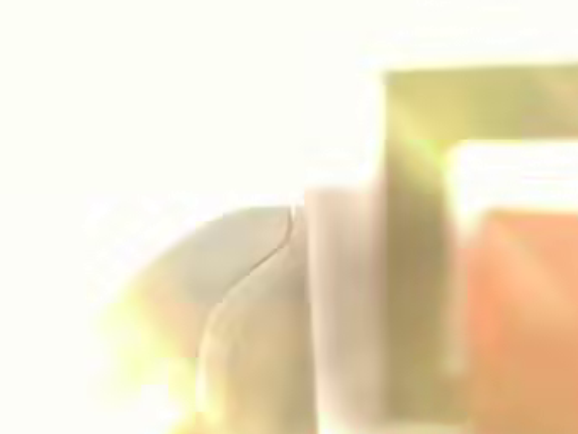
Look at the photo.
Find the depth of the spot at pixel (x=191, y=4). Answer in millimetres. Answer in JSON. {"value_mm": 159}
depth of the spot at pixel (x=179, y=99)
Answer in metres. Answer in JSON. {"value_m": 0.170}
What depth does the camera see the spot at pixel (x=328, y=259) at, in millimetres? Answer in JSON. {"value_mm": 179}
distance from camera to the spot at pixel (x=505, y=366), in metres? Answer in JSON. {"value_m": 0.180}
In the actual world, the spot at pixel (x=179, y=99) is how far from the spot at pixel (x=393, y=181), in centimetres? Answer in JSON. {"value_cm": 5.7}
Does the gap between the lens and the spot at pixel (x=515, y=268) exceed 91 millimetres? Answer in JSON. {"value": true}
